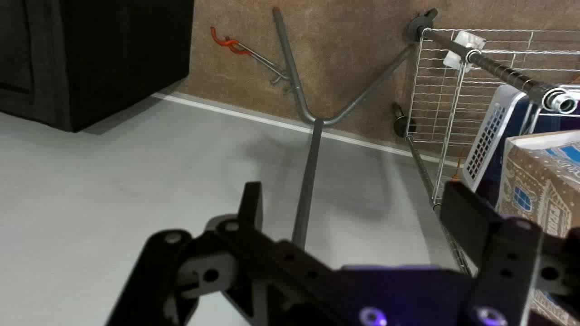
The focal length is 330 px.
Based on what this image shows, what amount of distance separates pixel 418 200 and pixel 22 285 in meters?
1.077

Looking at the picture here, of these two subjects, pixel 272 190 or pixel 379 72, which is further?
pixel 379 72

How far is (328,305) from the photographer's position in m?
0.073

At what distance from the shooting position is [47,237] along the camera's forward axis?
70.6 centimetres

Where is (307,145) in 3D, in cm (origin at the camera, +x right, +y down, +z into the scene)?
(6.3, -7.6, 137.3)

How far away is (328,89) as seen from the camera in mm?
1463

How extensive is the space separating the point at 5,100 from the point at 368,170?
1136mm

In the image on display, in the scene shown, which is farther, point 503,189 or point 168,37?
point 168,37

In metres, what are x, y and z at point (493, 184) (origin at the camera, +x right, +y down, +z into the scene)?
(0.408, 0.041, 0.675)

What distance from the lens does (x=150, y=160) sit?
1046 mm

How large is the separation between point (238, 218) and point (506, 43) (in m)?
1.519

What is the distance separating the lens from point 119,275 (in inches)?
25.95

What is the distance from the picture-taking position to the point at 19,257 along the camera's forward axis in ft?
2.134

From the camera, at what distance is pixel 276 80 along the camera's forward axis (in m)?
1.470

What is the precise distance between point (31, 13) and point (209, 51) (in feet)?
2.492

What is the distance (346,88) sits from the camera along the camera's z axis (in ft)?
4.758

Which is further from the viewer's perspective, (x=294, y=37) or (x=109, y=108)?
(x=294, y=37)

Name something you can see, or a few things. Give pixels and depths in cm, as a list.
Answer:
- large black box (122, 59): 100.4 cm
- bag (538, 189): 39.1 cm
- metal stand (308, 189): 78.6 cm
